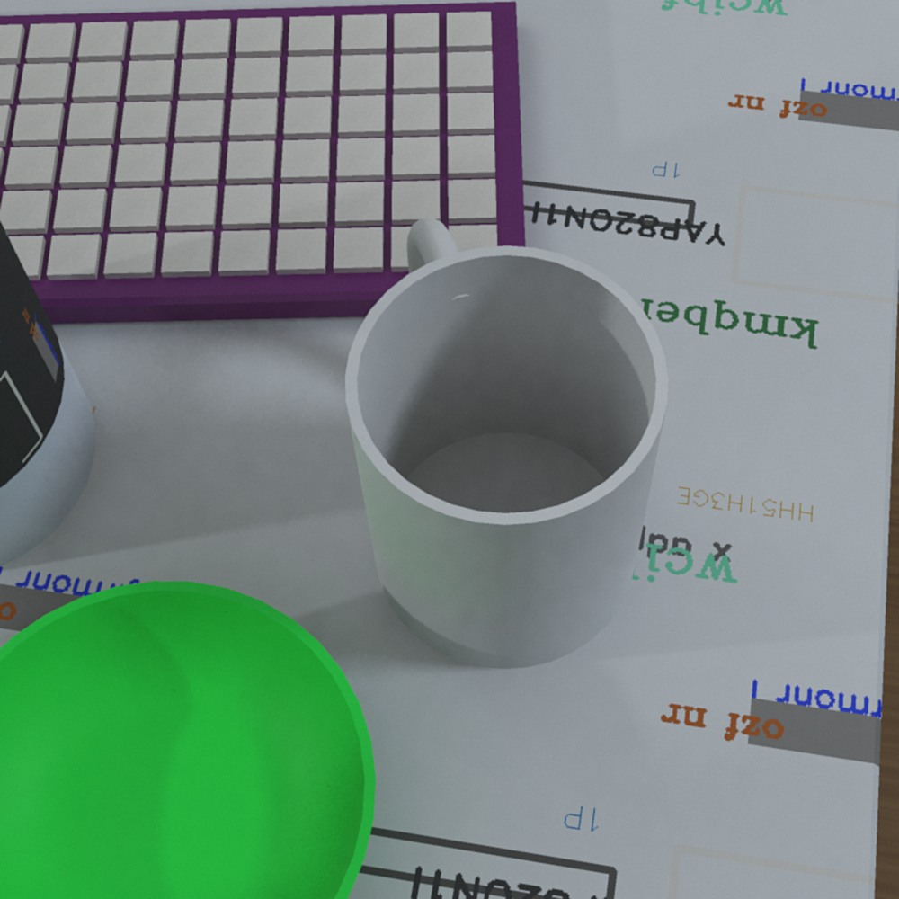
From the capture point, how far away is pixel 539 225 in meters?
0.520

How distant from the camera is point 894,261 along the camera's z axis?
0.508 meters

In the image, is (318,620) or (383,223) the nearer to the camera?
(318,620)

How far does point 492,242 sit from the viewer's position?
496 mm

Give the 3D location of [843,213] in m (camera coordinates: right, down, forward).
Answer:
(0.136, -0.082, 0.518)

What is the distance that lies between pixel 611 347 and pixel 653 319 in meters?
0.099

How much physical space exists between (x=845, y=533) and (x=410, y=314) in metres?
0.159

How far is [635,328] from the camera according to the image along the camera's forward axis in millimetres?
385

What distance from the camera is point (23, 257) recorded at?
499 mm

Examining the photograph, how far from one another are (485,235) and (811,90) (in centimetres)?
14.1

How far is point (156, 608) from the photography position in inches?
16.99

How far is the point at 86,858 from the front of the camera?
1.372 feet

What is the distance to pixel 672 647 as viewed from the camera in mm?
446

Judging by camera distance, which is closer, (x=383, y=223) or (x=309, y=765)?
(x=309, y=765)

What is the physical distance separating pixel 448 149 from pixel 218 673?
0.197 metres

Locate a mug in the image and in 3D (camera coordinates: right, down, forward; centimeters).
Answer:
(504, 432), at (1.8, -0.5, 47.7)

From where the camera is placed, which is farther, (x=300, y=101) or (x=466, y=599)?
(x=300, y=101)

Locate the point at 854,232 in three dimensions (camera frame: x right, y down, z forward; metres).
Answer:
(0.139, -0.074, 0.514)
